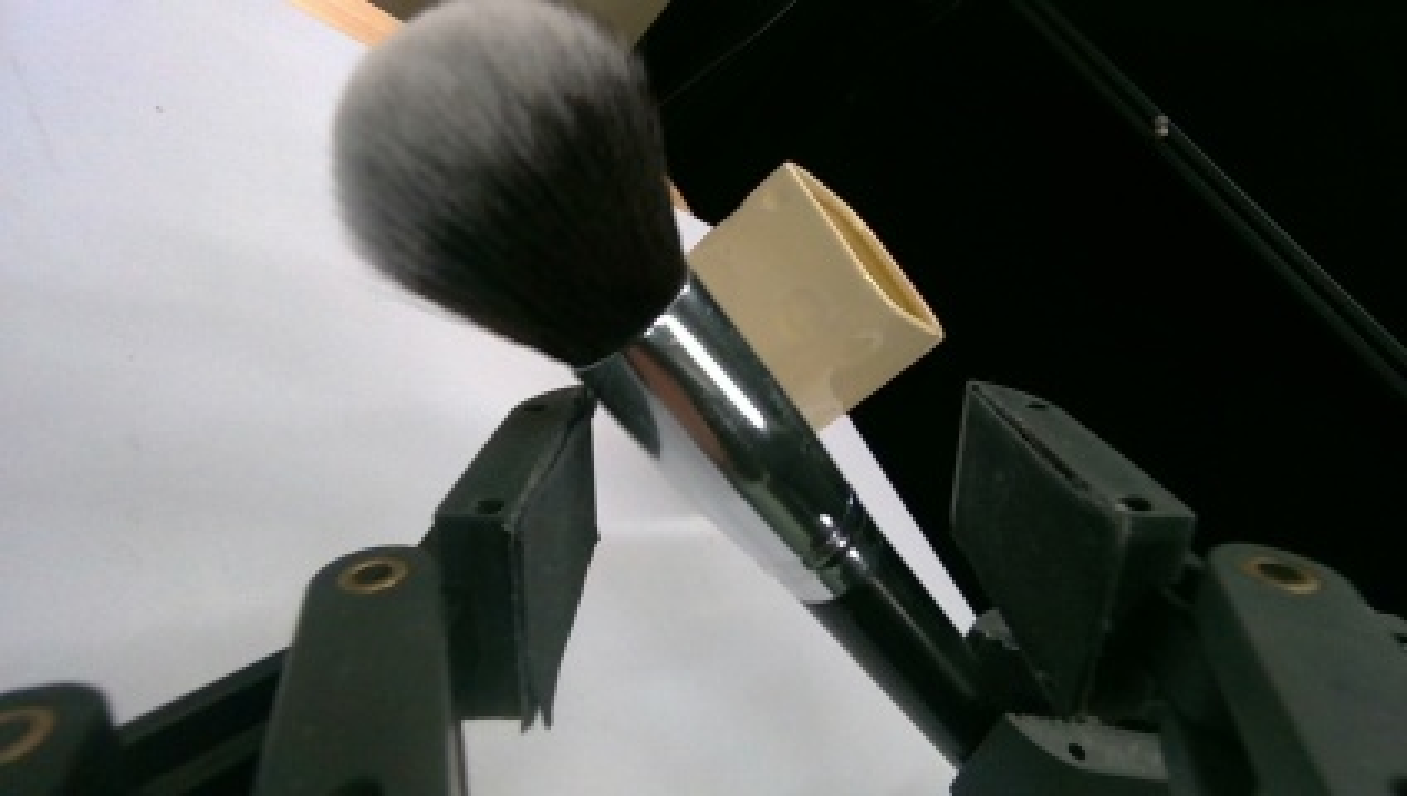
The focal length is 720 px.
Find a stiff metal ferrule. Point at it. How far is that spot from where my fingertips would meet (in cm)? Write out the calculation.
Where the fingertips would meet: pixel (766, 446), depth ~ 11.4 cm
Stiff metal ferrule: pixel (685, 389), depth ~ 8.0 cm
Ahead = object depth - fingertip depth = 8.0 - 11.4 = -3.4 cm
Right of the fingertips ~ -1.2 cm
Down from the fingertips ~ -0.8 cm
Total distance = sqrt(ahead**2 + right**2 + down**2) = sqrt((-3.4)**2 + (-1.2)**2 + (-0.8)**2) = 3.7 cm
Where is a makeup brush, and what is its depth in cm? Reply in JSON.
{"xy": [496, 140], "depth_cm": 6.5}
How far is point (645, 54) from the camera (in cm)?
126.2
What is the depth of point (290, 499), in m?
0.165
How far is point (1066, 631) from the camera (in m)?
0.081
